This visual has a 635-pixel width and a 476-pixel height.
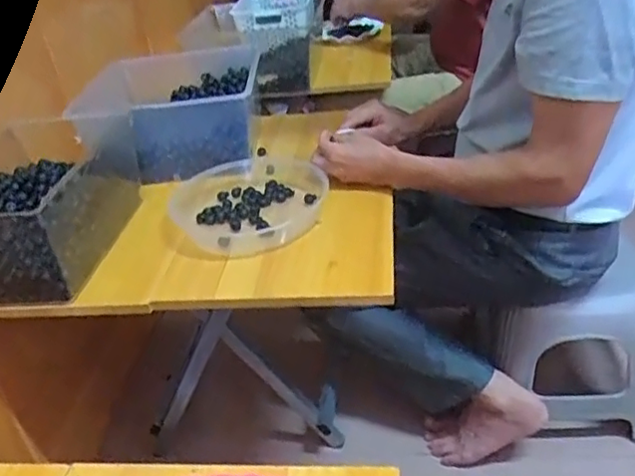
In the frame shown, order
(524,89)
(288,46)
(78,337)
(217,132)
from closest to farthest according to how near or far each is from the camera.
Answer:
(524,89) → (217,132) → (78,337) → (288,46)

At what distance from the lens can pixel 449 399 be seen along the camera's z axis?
104.8cm

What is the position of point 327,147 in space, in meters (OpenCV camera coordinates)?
(0.015, -0.138, 0.936)

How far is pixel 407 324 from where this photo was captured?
1.04 m

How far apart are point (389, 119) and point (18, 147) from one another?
603 mm

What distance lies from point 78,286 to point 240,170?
31.7cm

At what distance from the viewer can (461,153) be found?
98.2cm

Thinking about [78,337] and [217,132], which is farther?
[78,337]

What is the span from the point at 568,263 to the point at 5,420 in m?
0.87

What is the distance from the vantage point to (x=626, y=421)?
1.09 meters

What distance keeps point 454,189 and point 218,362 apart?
2.236 feet

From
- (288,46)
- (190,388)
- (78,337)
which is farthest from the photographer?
(288,46)

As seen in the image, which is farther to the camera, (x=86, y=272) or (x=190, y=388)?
(x=190, y=388)

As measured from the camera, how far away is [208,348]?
1.25 m

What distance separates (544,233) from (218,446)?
83.6 centimetres

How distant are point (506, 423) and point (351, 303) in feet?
1.53

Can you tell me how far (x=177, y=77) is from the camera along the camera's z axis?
1.23 m

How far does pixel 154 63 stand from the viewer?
1.21 meters

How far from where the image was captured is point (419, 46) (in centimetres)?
180.2

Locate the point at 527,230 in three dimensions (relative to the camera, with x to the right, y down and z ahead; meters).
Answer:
(0.306, -0.011, 0.887)

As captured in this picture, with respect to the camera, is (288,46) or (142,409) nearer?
(142,409)

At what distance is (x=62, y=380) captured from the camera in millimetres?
1162

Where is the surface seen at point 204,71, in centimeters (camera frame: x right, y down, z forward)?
(-22.3, -33.1, 121.0)
